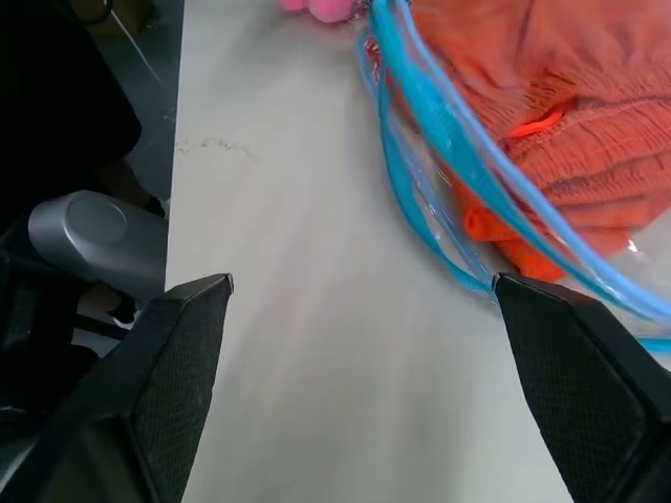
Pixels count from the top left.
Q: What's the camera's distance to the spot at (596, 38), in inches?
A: 8.6 inches.
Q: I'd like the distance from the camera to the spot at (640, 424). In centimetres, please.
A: 5.7 centimetres.
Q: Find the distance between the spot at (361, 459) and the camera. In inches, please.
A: 6.2 inches.
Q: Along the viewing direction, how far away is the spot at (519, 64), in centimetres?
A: 22.2 centimetres.
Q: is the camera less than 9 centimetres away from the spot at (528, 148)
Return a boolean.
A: False
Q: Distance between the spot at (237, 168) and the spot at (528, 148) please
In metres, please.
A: 0.162 metres.
